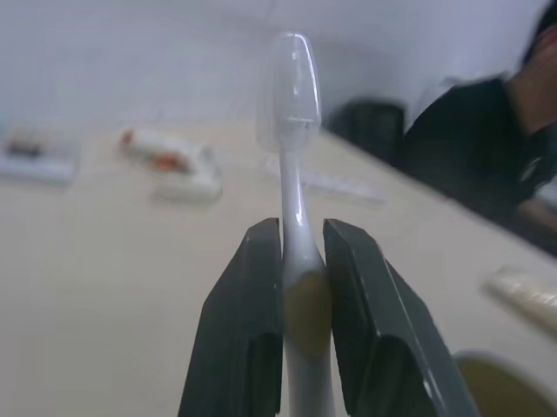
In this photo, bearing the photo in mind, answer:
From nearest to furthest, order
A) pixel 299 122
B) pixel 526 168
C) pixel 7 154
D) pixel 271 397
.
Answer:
pixel 271 397 → pixel 299 122 → pixel 7 154 → pixel 526 168

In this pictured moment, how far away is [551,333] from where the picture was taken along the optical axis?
395mm

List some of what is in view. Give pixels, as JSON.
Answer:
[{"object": "white toothbrush", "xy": [292, 77]}]

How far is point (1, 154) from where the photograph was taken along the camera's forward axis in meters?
0.340

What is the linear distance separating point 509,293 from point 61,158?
56.8 centimetres

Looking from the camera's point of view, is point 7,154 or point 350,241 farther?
point 7,154

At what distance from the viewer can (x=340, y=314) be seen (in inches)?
2.90

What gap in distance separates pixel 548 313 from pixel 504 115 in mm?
586

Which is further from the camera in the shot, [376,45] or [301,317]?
[376,45]

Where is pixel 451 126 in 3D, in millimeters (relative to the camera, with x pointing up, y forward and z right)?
(211, 858, 435)

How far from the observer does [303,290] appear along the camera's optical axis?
0.080 meters

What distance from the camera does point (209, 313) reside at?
0.215 feet

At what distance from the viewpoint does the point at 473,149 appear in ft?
2.757

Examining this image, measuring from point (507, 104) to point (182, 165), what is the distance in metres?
0.803

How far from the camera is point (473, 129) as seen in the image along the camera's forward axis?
2.745 feet

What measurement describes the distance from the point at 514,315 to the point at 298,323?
1.459 ft

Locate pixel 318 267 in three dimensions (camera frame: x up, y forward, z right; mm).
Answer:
(-14, 84, 10)

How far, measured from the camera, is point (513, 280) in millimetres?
474
